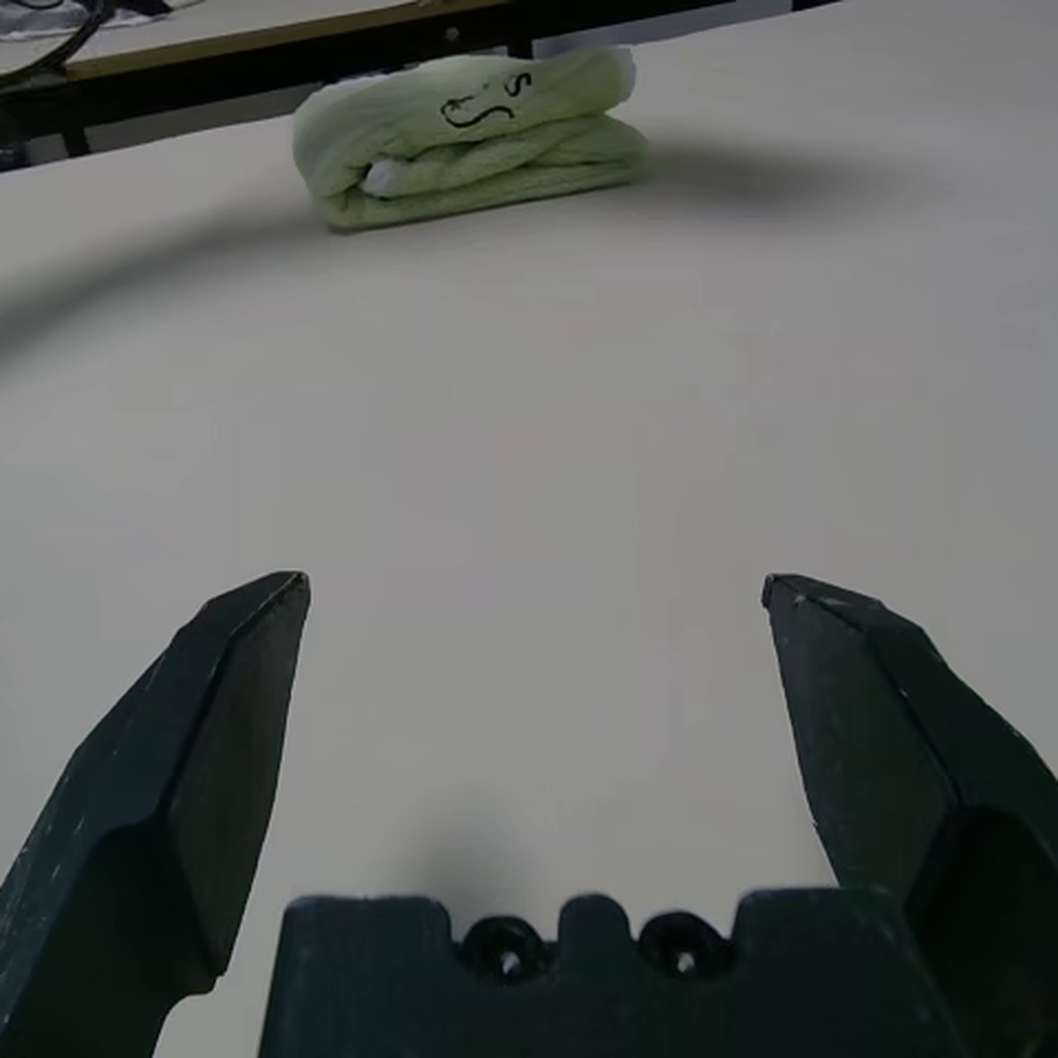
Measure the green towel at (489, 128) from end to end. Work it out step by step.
Actual size ~ 15.7 cm
Opposite edges: (298, 162), (608, 108)
Size in pixels = sqrt((608 - 298)**2 + (162 - 108)**2) = 315 px
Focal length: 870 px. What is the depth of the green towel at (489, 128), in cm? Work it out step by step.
Depth = focal length * actual size / size in pixels = 870 * 15.7 / 315 = 43.4 cm
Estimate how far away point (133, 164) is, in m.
0.567
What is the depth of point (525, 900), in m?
0.148
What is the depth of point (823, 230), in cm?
37.2
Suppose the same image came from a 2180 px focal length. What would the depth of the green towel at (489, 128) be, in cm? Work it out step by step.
Depth = focal length * actual size / size in pixels = 2180 * 15.7 / 315 = 108.7 cm
